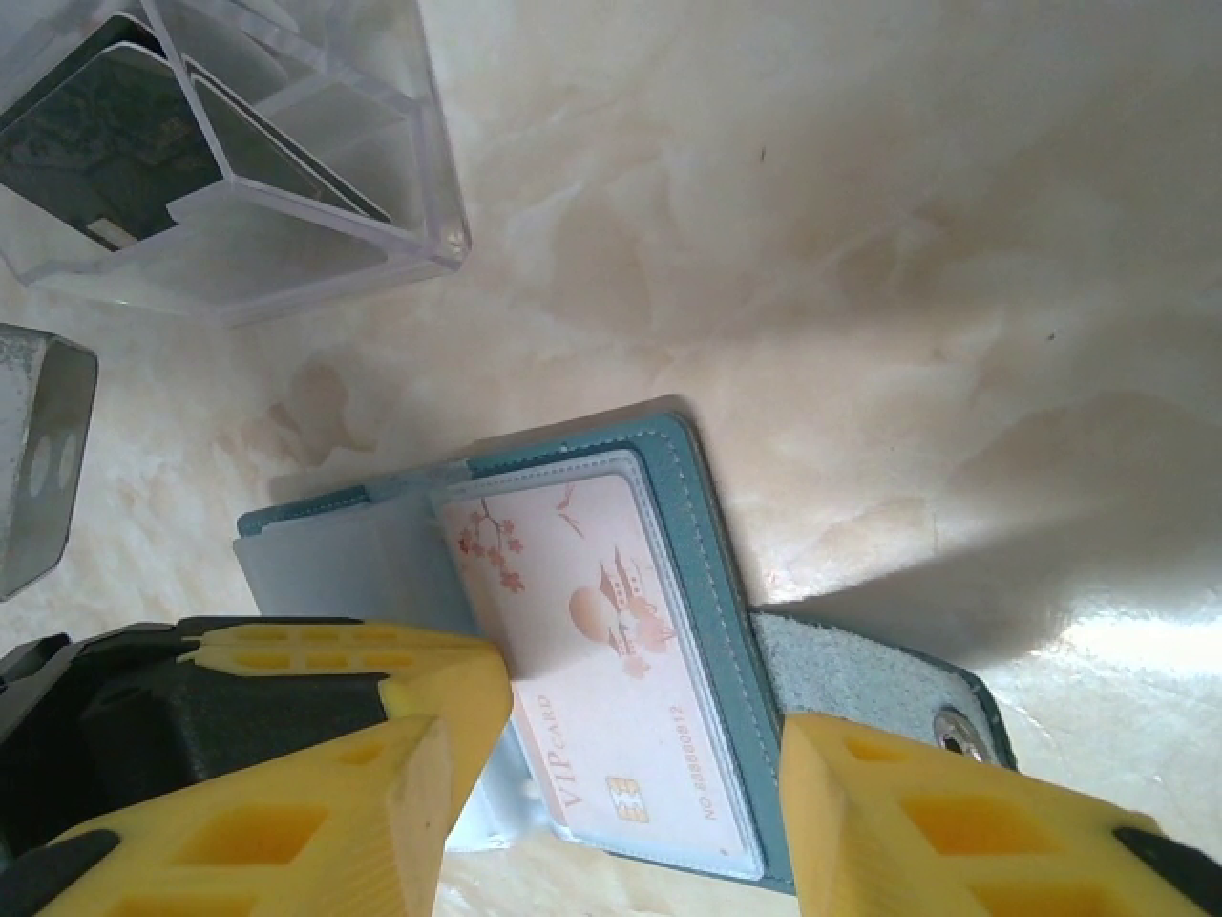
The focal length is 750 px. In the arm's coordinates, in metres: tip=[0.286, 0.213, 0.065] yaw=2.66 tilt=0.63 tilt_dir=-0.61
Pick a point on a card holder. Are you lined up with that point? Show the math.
Card holder: pixel (703, 524)
Spot straight below the gripper: (794, 569)
Gap right in the picture ≈ -0.016 m
Gap up in the picture ≈ 0.006 m
Picture right, in the arm's axes = (cos(yaw), sin(yaw)) = (cos(2.66), sin(2.66)) = (-0.886, 0.463)
Picture up, in the arm's axes = (-sin(yaw), cos(yaw)) = (-0.463, -0.886)
Move = gap right × picture right + gap up × picture up = -0.016 × (-0.886, 0.463) + 0.006 × (-0.463, -0.886) = (0.011, -0.013) m
New position = tip + move = (0.286, 0.213) + (0.011, -0.013) = (0.297, 0.200) m
Length of the move = √(0.011² + (-0.013)²) = 0.017 m
Lined up (within 0.02 m)? 0.017 < 0.02, so yes
